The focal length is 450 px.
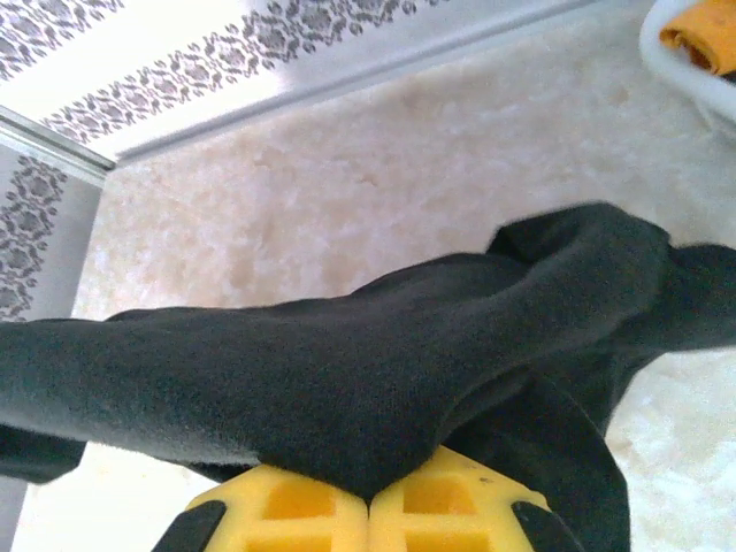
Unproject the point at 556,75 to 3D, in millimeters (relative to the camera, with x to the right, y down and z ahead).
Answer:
(159, -174, 379)

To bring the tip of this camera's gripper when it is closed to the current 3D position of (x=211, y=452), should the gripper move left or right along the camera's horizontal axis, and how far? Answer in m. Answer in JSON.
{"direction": "left", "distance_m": 0.029}

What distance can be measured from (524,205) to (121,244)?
0.569m

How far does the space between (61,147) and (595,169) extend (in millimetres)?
769

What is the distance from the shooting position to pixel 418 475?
0.071m

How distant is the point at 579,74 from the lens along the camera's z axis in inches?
14.53

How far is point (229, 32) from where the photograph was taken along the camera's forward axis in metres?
0.477

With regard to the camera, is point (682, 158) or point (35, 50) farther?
point (35, 50)

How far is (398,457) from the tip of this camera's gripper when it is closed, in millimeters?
22

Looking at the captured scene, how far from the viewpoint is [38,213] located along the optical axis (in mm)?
696

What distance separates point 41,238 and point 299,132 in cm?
47.5

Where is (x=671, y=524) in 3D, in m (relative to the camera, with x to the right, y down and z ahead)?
(0.179, 0.144, 0.265)

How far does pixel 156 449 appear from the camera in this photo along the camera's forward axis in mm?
88

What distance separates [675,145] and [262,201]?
398 millimetres

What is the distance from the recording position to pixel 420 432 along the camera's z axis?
76 mm

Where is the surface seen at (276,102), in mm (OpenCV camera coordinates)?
(-114, -222, 562)

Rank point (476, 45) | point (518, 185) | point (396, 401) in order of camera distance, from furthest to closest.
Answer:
point (476, 45)
point (518, 185)
point (396, 401)

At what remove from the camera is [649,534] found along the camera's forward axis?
0.269 meters

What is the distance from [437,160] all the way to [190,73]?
337 mm

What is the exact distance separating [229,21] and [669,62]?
0.408m

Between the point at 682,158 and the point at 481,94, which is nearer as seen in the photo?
the point at 682,158

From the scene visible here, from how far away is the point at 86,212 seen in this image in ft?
2.485

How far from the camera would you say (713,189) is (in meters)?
0.299

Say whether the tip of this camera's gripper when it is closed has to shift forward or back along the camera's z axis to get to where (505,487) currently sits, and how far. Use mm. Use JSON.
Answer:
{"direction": "back", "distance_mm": 27}

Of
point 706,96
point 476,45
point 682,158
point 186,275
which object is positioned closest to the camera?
point 706,96

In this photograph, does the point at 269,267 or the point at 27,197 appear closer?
the point at 269,267

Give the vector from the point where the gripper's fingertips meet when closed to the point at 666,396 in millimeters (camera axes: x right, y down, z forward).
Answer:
(188, 37, 189)
